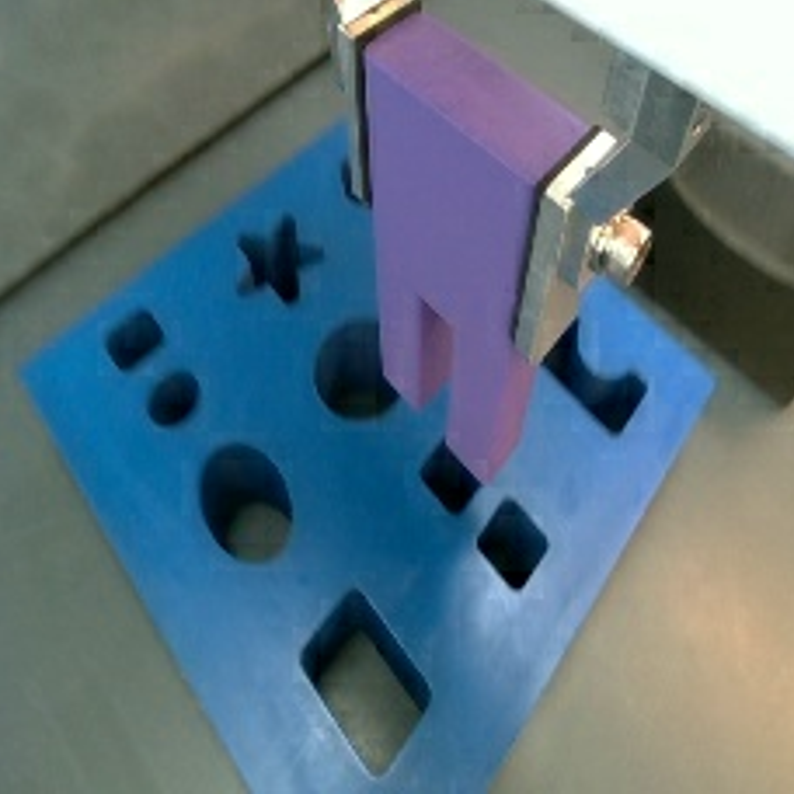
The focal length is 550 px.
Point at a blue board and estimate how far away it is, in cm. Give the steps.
Pixel: (238, 370)
Edges: (74, 329), (579, 624)
Apparent size = √((579 − 74)² + (624 − 329)²) = 585 px
True size ≈ 23.7 cm
Distance from the camera = focal length × true size ÷ apparent size = 550 × 23.7 ÷ 585 = 22.3 cm
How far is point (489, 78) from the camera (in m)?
0.127
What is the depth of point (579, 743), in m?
0.231
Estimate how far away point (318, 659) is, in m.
0.220
